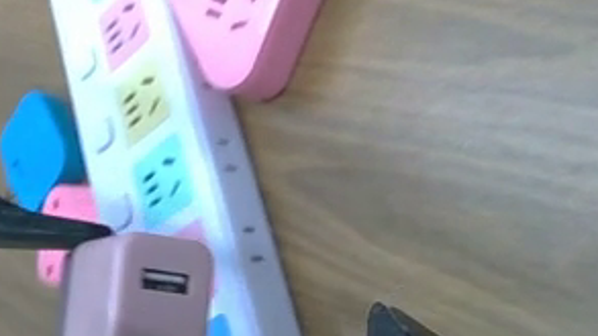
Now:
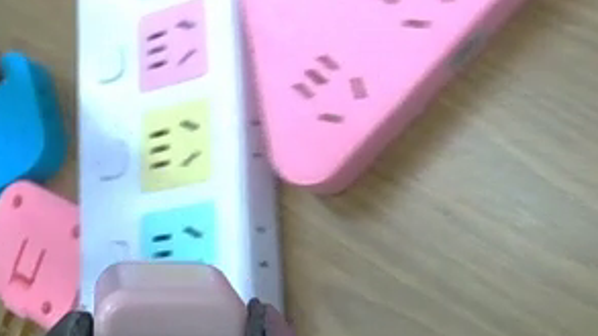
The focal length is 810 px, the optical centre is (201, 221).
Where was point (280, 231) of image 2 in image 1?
[246, 141]
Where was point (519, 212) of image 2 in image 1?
[414, 45]
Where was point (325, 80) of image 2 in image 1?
out of view
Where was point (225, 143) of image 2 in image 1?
[174, 82]
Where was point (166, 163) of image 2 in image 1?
[138, 119]
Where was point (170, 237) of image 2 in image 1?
[154, 173]
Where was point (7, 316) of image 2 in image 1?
hidden
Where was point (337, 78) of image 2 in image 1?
out of view
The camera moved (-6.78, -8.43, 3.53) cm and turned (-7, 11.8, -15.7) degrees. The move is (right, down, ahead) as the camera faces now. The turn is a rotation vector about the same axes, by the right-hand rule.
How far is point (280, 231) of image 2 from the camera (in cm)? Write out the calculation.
Same point in image 1: (246, 141)
Lens distortion: small
Without the rotation = (246, 141) rotated by (7, -11.8, 15.7) degrees = (114, 32)
Shift in y = 32 - 231 = -199 px
Pixels from centre = 32 - 221 = -189 px
Depth = (focal length · move down - pixels from centre · move ahead) / shift = (810 · (-8.43) - (-189) · 3.53) / (-199) = (-6828.3 - (-667.17)) / (-199) = -6161.13 / (-199) = 31.0 cm
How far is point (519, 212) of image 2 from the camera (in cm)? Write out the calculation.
Same point in image 1: (414, 45)
Lens distortion: small
Without the rotation = (414, 45) rotated by (7, -11.8, 15.7) degrees = (300, -10)
Shift in y = -10 - 212 = -222 px
Pixels from centre = -10 - 221 = -231 px
Depth = (focal length · move down - pixels from centre · move ahead) / shift = (810 · (-8.43) - (-231) · 3.53) / (-222) = (-6828.3 - (-815.43)) / (-222) = -6012.87 / (-222) = 27.1 cm
